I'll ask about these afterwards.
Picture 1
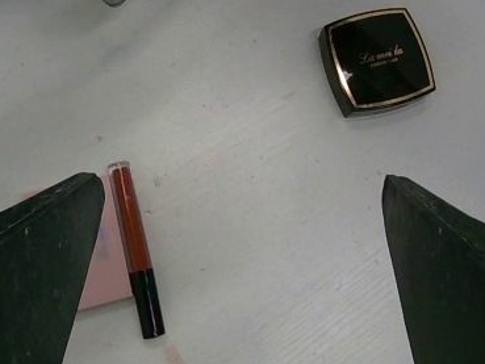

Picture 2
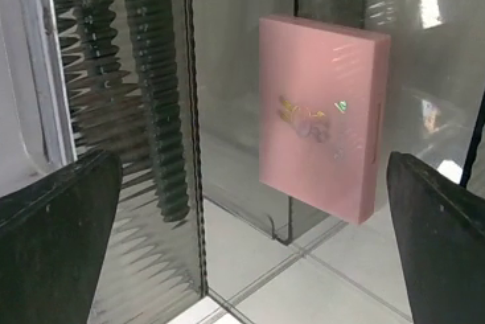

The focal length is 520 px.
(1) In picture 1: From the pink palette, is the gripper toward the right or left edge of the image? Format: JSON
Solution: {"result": "right"}
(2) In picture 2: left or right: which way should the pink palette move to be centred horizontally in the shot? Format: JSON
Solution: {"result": "left"}
